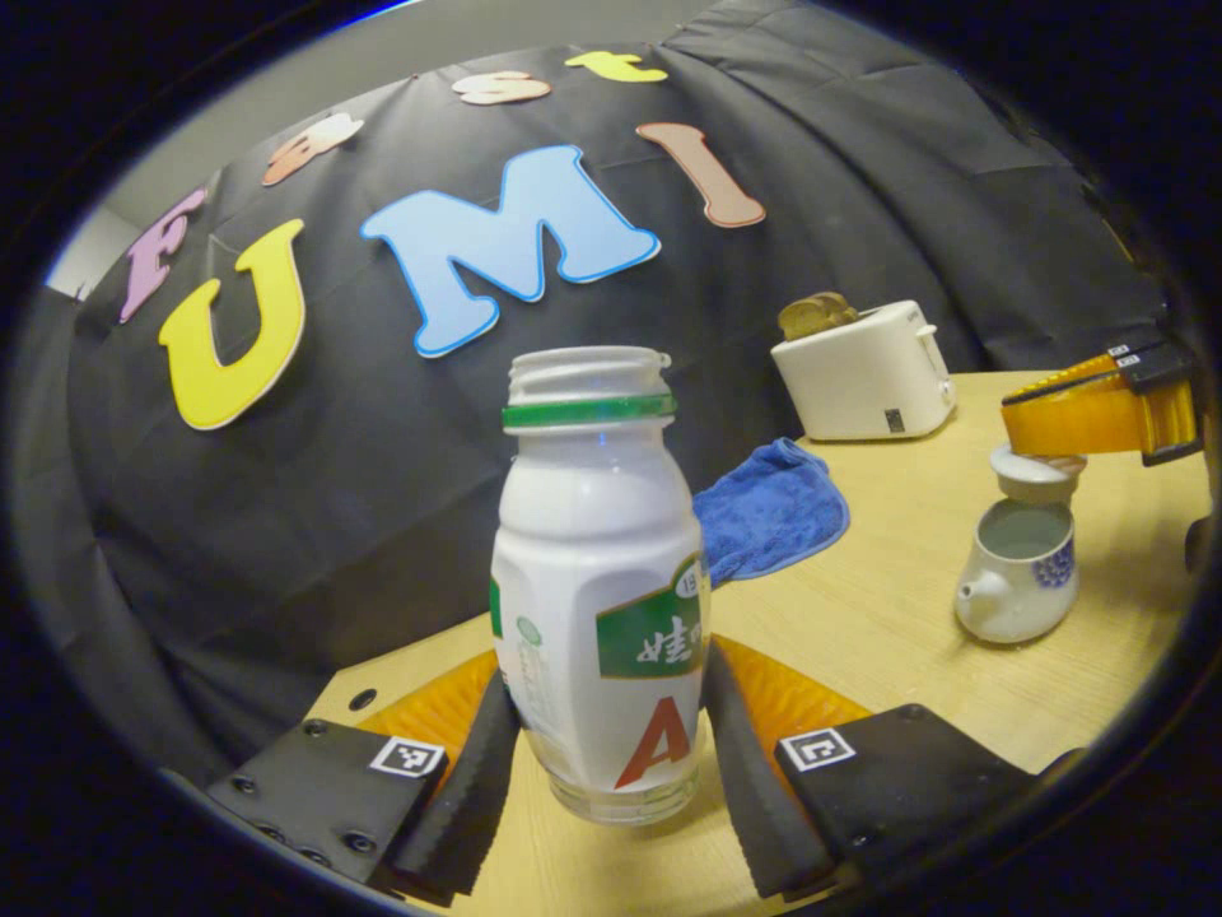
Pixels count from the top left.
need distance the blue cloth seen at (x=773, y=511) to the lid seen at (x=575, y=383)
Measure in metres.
0.366 metres

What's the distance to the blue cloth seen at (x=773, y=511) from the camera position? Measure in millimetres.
394 millimetres

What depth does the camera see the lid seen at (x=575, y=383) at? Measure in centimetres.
8.5 centimetres

